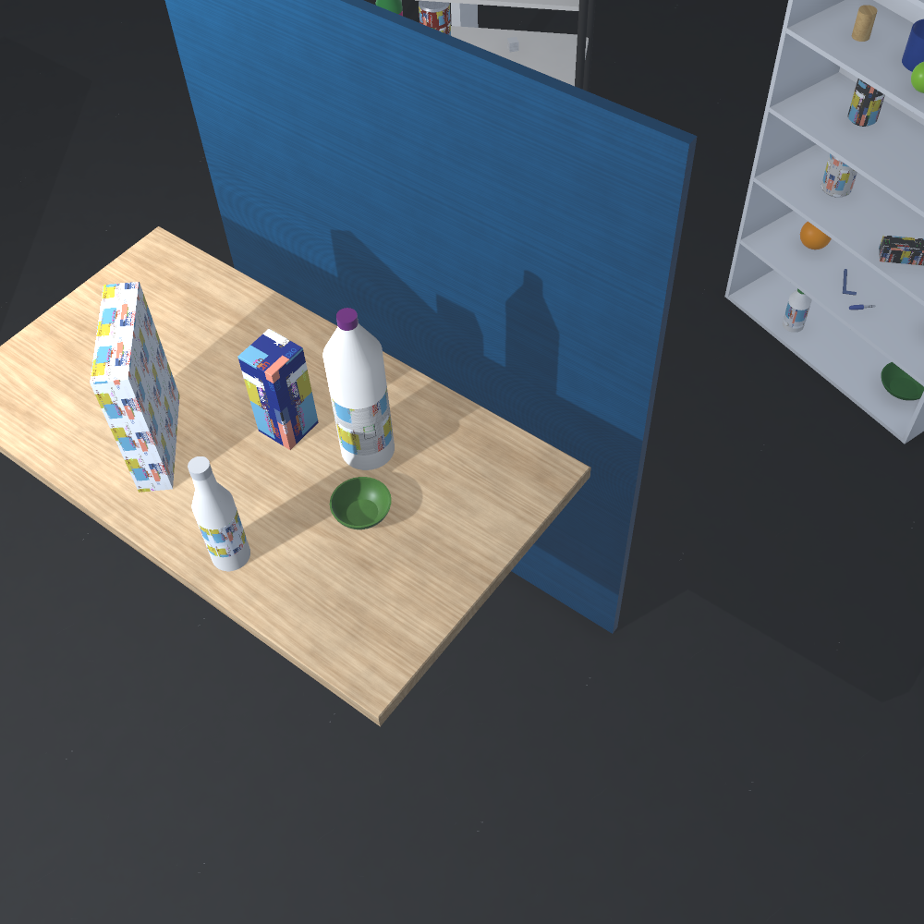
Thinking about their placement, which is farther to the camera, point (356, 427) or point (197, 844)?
point (197, 844)

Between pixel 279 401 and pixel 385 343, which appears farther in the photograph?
pixel 385 343

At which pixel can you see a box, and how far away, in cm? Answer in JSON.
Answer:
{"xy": [279, 388], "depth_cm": 174.8}

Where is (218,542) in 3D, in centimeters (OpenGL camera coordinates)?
(-35.7, -11.9, -166.2)

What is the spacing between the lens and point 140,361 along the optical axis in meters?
1.690

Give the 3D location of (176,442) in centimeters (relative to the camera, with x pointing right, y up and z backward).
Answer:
(-47.4, 3.3, -187.7)

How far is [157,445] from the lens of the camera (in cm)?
174.5

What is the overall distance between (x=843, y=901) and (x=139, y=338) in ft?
5.426

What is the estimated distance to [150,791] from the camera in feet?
7.666

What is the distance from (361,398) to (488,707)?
0.982 metres

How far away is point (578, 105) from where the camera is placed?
1.539 m

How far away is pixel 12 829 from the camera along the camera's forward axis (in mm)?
2298

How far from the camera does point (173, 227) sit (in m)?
3.382

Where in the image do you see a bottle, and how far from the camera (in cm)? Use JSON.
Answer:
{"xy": [217, 518], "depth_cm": 161.6}

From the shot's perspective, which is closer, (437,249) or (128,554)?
(437,249)

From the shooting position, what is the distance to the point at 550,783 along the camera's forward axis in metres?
2.321

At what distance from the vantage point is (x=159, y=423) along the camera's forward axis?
177.1 centimetres

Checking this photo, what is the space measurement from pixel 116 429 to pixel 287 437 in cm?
27.5

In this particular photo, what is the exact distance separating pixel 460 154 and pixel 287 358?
16.36 inches
